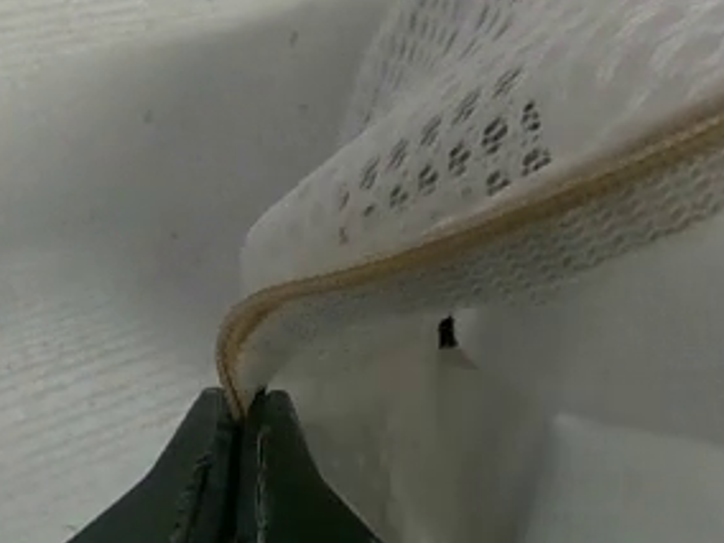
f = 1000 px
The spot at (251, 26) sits 25.3 cm from the camera.
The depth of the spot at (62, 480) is 24.8 cm.
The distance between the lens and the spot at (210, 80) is 25.0 cm.
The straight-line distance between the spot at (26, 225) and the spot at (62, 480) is 6.5 cm.
